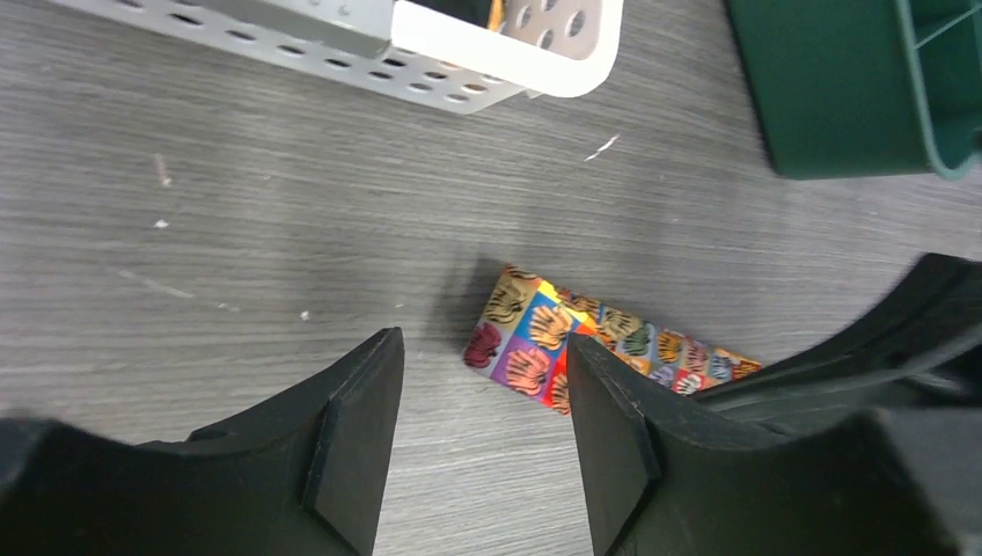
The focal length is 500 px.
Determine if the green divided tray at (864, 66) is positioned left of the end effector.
no
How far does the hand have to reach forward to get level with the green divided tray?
14.7 cm
